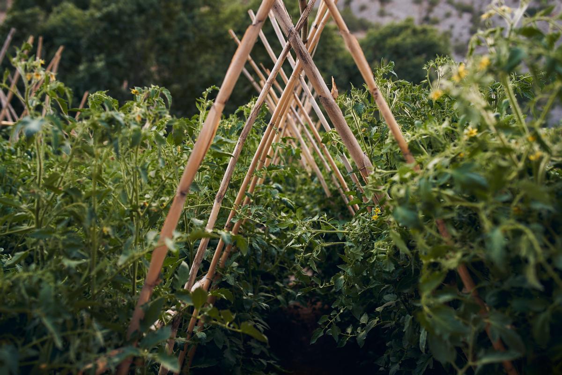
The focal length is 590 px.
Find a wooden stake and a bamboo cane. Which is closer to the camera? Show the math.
Wooden stake: at (323, 93), depth ~ 225.3 cm
Bamboo cane: at (309, 120), depth ~ 321.1 cm
Comparison: 225.3 < 321.1
Answer: wooden stake
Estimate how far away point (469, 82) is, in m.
1.661
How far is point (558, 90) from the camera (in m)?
1.622
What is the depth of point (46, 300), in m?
1.696
